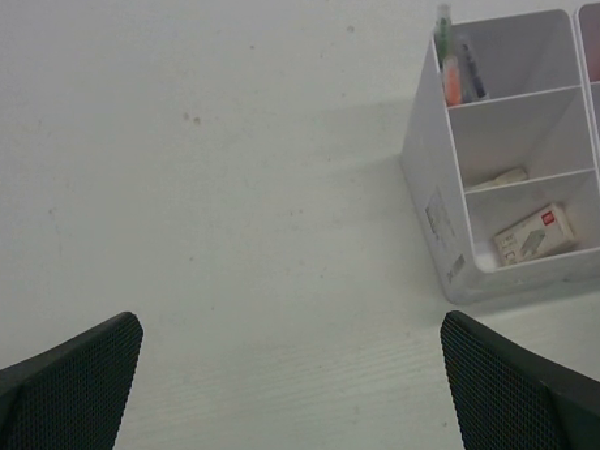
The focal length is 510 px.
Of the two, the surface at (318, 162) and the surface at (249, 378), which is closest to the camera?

Looks like the surface at (249, 378).

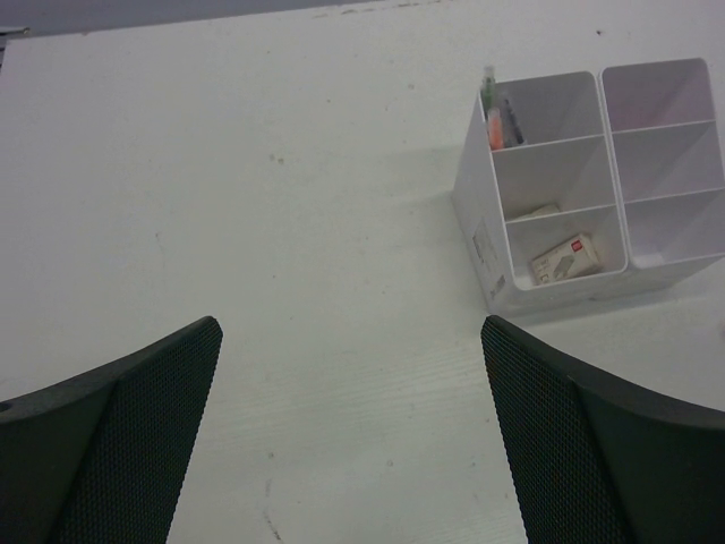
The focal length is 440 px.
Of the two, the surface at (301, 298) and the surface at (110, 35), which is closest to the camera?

Looks like the surface at (301, 298).

